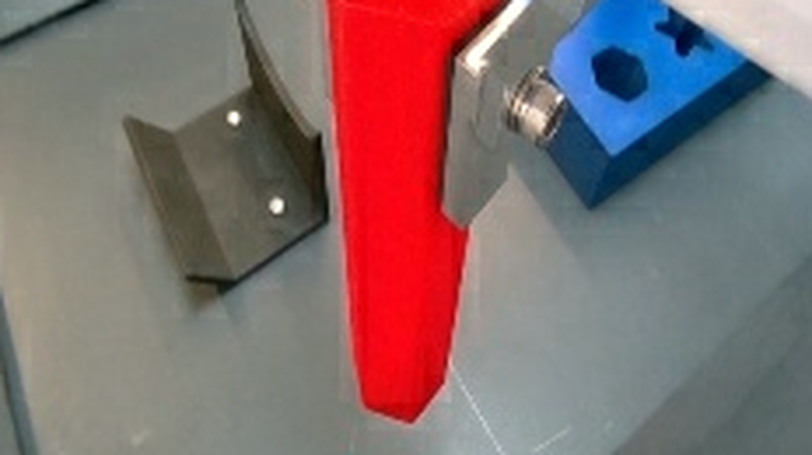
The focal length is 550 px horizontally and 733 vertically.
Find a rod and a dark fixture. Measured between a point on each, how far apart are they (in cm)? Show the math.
Rod: pixel (397, 211), depth ≈ 14.1 cm
Dark fixture: pixel (229, 190), depth ≈ 40.9 cm
Difference in the image plane ≈ 12.2 cm
Depth difference = 40.9 - 14.1 = 26.8 cm
Distance = √(difference in the image plane² + depth difference²) = √(12.2² + 26.8²) = 29.4 cm
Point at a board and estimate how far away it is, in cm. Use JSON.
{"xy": [621, 134], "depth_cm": 37.7}
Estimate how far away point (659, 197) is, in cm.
41.8
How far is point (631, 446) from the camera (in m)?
0.330
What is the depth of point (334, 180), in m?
0.422
